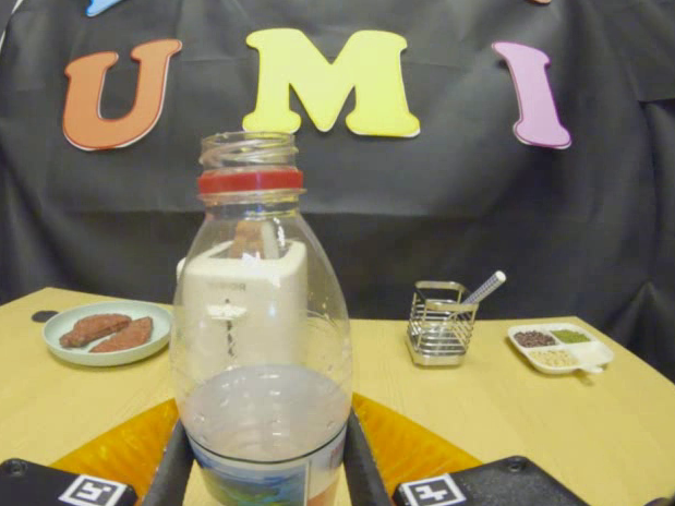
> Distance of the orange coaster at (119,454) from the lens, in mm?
77
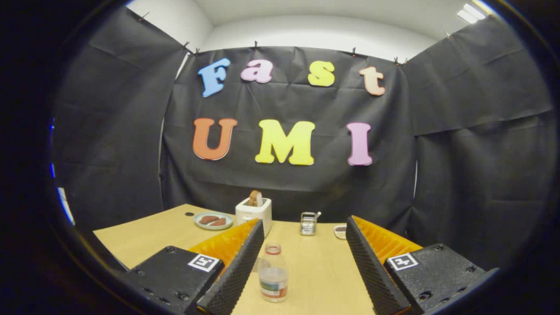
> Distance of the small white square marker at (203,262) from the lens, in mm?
68
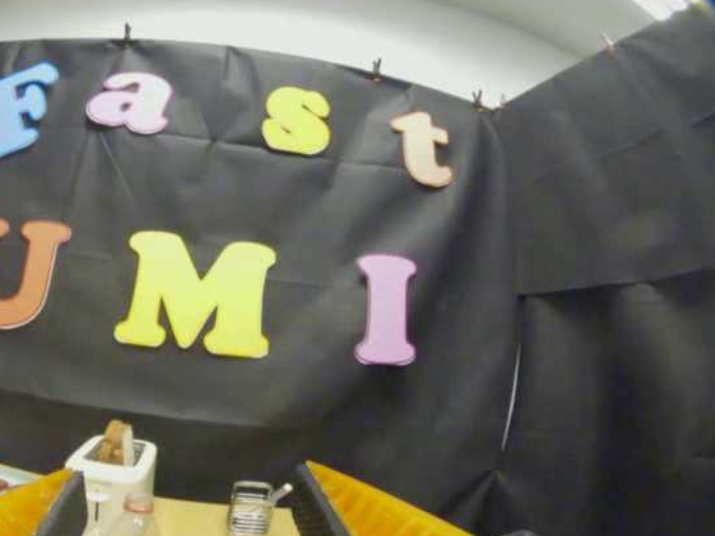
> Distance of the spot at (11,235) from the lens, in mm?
791
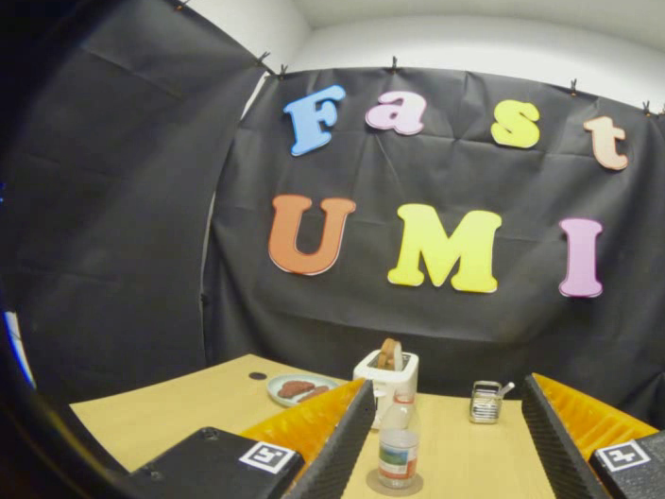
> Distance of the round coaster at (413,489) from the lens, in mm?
343
